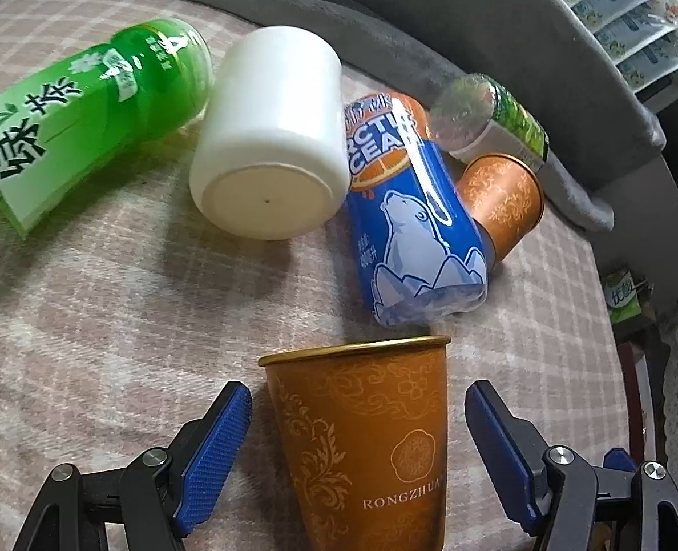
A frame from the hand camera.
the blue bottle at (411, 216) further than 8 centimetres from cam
Yes.
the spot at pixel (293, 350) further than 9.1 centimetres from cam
Yes.
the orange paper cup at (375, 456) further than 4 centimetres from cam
Yes.
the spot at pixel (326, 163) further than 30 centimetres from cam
No.
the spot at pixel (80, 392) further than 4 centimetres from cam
Yes.
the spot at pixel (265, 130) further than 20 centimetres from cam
No.
